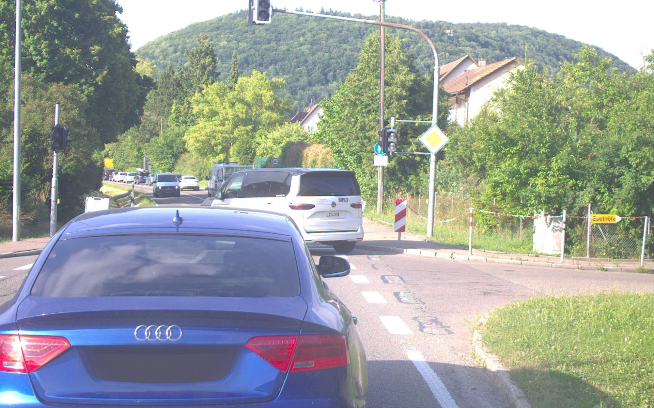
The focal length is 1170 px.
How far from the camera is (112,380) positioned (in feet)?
15.5

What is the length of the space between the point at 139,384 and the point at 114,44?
68274 mm

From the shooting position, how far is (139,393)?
187 inches

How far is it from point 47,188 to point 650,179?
91.7 ft

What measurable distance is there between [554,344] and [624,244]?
1782cm

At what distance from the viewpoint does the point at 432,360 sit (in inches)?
403

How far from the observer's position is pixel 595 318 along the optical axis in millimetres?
12803

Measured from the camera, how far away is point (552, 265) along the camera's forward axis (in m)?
25.1

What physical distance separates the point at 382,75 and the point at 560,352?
144ft

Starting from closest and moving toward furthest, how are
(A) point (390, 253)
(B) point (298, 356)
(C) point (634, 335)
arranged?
(B) point (298, 356), (C) point (634, 335), (A) point (390, 253)

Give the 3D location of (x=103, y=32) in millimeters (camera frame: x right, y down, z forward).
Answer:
(-13454, -10157, 70996)

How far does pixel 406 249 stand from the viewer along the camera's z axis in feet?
86.6

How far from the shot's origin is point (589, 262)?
25.4m

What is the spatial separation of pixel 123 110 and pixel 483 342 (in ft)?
217

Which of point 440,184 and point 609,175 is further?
point 440,184

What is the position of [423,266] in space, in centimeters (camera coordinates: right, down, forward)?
(187, 126, 2214)

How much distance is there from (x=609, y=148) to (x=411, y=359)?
60.6 ft

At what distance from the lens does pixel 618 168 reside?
91.3ft

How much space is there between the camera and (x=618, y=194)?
27.4 m

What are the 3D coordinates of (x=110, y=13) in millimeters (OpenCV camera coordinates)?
(-13031, -11280, 70976)

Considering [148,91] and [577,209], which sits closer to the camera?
[577,209]

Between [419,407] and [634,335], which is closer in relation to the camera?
[419,407]

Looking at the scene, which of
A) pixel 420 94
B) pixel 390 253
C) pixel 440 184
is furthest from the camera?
pixel 420 94
